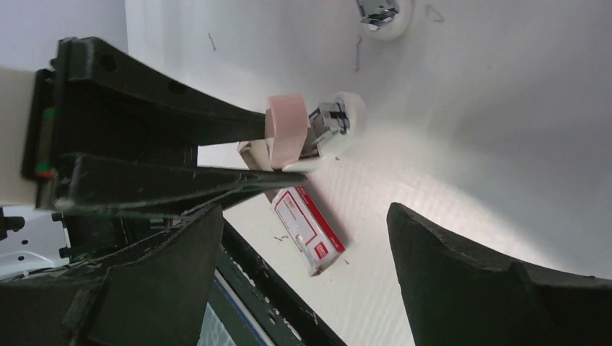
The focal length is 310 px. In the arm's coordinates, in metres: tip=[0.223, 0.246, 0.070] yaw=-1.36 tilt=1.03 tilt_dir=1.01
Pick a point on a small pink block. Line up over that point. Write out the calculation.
Small pink block: at (287, 124)
Going straight down, the gripper lands at: (385, 184)
Offset right in the image ≈ -0.009 m
Offset up in the image ≈ 0.040 m
Image right, in the arm's axes = (cos(yaw), sin(yaw)) = (cos(-1.36), sin(-1.36)) = (0.209, -0.978)
Image up, in the arm's axes = (-sin(yaw), cos(yaw)) = (0.978, 0.209)
Move = offset right · image right + offset up · image up = -0.009 · (0.209, -0.978) + 0.040 · (0.978, 0.209) = (0.037, 0.017) m
Target = tip + move = (0.223, 0.246) + (0.037, 0.017) = (0.260, 0.263) m
Length of the move = √(0.037² + 0.017²) = 0.041 m
Lined up before moving (within 0.02 m)? 0.041 ≥ 0.02, so no
